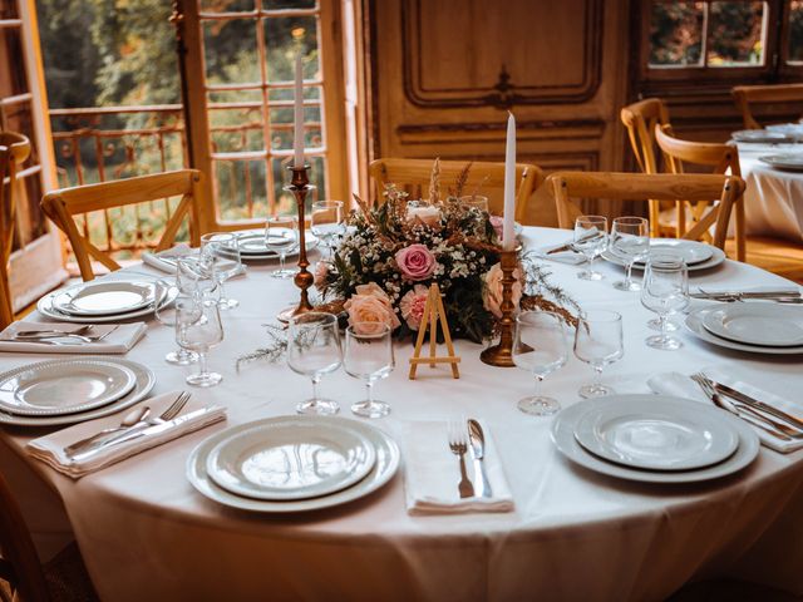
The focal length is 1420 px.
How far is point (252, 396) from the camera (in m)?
2.14
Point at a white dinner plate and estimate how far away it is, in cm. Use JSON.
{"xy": [300, 504], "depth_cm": 179.5}
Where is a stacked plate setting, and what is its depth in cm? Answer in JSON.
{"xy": [292, 464], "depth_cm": 189.9}
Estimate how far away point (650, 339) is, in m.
2.34
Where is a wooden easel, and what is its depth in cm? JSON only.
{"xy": [433, 335], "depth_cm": 223.7}
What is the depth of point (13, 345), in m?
2.35
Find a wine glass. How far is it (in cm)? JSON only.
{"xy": [540, 355], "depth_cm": 204.5}
